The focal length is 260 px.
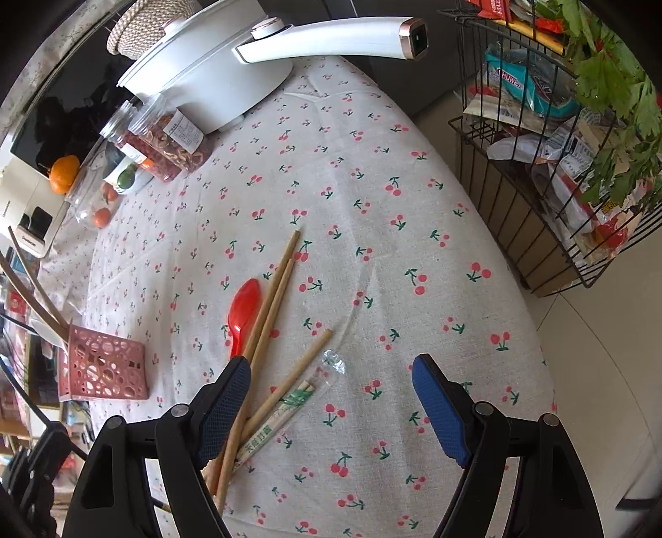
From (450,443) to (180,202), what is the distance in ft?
1.145

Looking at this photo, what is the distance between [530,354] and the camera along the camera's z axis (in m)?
0.119

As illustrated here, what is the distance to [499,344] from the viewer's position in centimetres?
12.6

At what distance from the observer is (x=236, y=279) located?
205 millimetres

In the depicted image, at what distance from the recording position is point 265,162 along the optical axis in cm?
23.6

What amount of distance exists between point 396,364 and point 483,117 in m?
0.314

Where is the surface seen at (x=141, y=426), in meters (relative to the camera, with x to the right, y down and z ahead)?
(-0.067, 0.047, 0.061)

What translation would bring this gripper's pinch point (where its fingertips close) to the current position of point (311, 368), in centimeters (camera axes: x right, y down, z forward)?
(-1.5, 1.4, 3.4)

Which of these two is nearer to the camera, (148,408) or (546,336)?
(148,408)

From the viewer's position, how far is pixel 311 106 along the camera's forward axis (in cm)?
24.3

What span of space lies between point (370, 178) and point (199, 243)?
18.0cm

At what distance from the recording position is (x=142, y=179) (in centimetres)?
30.6

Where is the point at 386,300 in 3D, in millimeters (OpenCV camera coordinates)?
(34, 6, 159)

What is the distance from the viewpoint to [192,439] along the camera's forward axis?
0.061 meters

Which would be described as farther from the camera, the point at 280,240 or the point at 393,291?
the point at 280,240

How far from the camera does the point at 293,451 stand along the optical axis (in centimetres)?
14.8

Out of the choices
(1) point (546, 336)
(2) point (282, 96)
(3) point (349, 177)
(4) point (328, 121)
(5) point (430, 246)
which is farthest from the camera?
(1) point (546, 336)

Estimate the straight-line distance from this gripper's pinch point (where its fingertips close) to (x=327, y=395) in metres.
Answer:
0.040

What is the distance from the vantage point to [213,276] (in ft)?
0.707

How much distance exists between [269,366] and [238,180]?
7.60 inches

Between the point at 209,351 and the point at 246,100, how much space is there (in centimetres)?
30.5

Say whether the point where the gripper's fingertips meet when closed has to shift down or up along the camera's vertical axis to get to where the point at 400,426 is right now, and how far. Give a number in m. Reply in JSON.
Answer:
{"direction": "down", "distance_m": 0.043}

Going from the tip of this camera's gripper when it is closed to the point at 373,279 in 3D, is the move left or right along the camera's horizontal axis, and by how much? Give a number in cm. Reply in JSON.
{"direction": "right", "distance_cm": 2.5}

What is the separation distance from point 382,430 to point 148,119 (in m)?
0.374

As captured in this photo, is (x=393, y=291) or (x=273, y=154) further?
(x=273, y=154)

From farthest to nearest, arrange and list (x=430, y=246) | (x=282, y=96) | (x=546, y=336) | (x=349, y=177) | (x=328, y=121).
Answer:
(x=546, y=336)
(x=282, y=96)
(x=328, y=121)
(x=349, y=177)
(x=430, y=246)

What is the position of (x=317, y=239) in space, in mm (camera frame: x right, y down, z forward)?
(-12, -39, 190)
